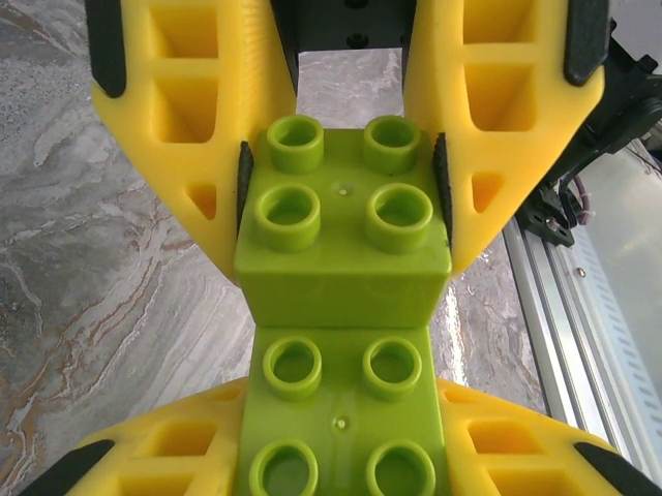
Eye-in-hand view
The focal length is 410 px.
In camera coordinates, the spot at pixel (570, 157) has a depth of 396 millimeters.
The direct distance between the rail @ (548, 300) and the spot at pixel (574, 347) works out to 41 millimeters.
From where the picture was taken, the rail @ (548, 300) is about 328 millimeters away.
The actual distance between the spot at pixel (517, 282) and the spot at pixel (510, 378) is close to 95 millimeters.
Relative to the camera, the spot at pixel (635, 234) sits at a depth of 535 millimeters.
The photo places the spot at pixel (574, 347) at a depth of 308 millimeters.
The segment joining the spot at pixel (18, 334) and the spot at pixel (570, 157) has a length of 442 millimeters.
The camera sees the spot at pixel (510, 378) at a depth of 249 millimeters.
